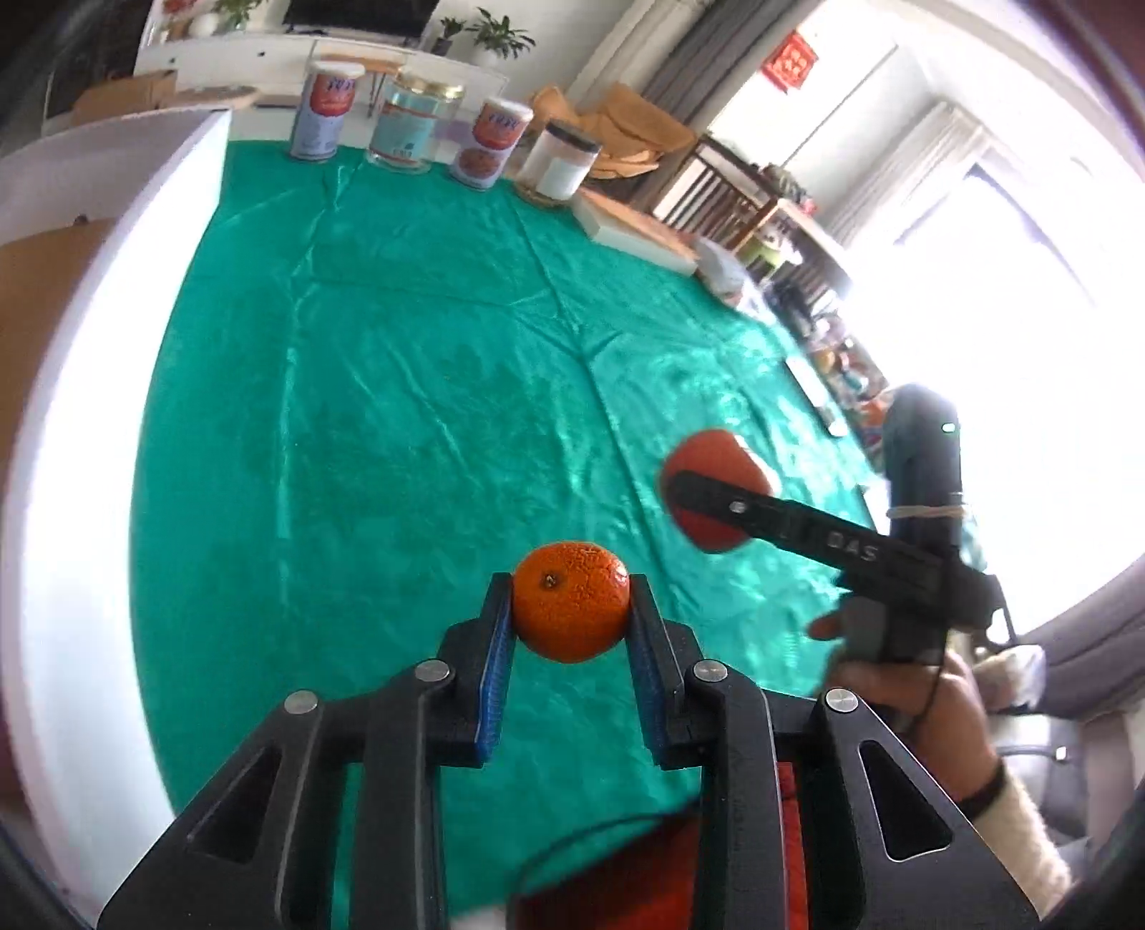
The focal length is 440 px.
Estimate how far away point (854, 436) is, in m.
0.77
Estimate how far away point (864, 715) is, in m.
0.06
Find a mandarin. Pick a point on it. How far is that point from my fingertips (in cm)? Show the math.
Where the fingertips would meet: pixel (567, 589), depth: about 13.1 cm
Mandarin: pixel (571, 601), depth: about 10.6 cm
Forward = object depth - fingertip depth = 10.6 - 13.1 = -2.5 cm
Right of the fingertips: about 0.1 cm
Down from the fingertips: about -0.3 cm
Distance = sqrt(forward^2 + right^2 + down^2) = sqrt((-2.5)^2 + 0.1^2 + (-0.3)^2) = 2.5 cm
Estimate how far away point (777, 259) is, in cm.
190.8
